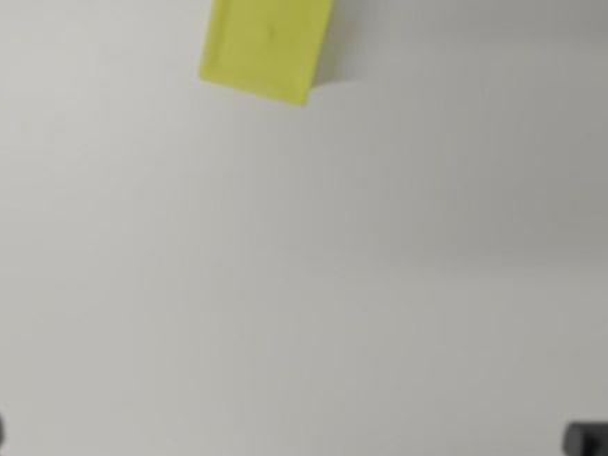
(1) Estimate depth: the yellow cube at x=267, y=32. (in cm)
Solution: 33.2cm
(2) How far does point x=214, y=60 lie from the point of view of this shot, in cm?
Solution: 33.4cm
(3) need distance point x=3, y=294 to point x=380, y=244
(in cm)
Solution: 23.0cm
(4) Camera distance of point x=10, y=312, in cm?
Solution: 43.0cm
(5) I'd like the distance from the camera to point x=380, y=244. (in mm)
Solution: 425mm
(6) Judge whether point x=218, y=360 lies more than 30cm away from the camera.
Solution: yes
